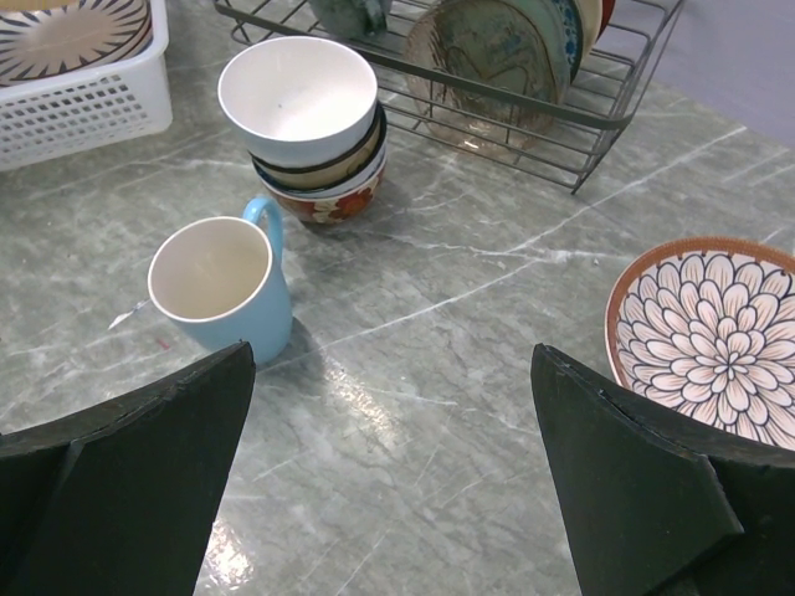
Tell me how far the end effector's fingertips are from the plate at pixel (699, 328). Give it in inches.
13 inches
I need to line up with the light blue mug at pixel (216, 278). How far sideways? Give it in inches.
left by 5 inches
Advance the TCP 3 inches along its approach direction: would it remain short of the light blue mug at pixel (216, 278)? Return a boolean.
true
